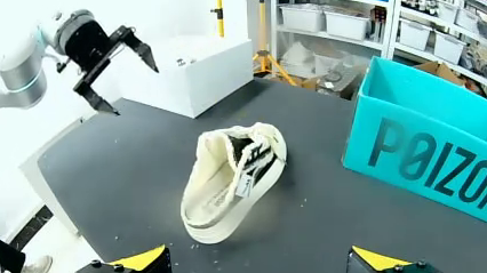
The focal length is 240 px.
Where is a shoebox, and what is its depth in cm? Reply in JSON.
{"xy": [204, 70], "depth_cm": 56.3}
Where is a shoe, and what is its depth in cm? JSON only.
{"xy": [241, 161], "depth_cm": 32.6}
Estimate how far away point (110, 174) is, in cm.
45.1
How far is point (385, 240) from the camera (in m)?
0.327
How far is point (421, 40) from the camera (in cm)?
155.3
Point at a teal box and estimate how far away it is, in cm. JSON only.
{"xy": [426, 136], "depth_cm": 31.9}
